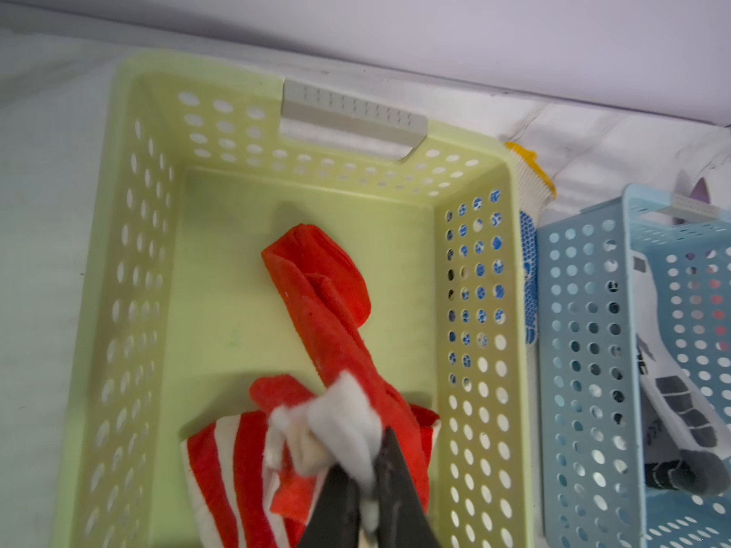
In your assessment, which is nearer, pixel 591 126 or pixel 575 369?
pixel 575 369

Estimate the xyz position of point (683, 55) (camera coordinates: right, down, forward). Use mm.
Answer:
(343, -221, 321)

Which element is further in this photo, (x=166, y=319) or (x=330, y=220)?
(x=330, y=220)

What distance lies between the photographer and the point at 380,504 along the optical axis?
6.6 cm

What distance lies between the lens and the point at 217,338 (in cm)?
19.8

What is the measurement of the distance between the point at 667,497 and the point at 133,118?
21.82 inches

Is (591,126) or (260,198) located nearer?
(260,198)

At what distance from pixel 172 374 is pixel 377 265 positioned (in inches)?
5.85

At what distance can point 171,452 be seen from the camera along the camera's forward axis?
184mm

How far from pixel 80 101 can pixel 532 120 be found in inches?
14.88

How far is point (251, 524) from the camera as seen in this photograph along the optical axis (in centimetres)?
16.1

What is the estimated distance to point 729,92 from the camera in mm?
406

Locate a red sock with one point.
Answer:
(320,304)

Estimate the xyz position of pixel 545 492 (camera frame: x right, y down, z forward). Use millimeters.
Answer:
(159, 180, 270)

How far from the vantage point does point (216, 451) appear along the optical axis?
176 mm

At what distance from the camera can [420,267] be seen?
0.252 meters

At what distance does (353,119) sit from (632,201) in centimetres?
22.7

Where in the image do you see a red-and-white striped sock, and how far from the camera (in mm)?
(225,456), 175 mm

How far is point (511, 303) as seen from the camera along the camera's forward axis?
185mm
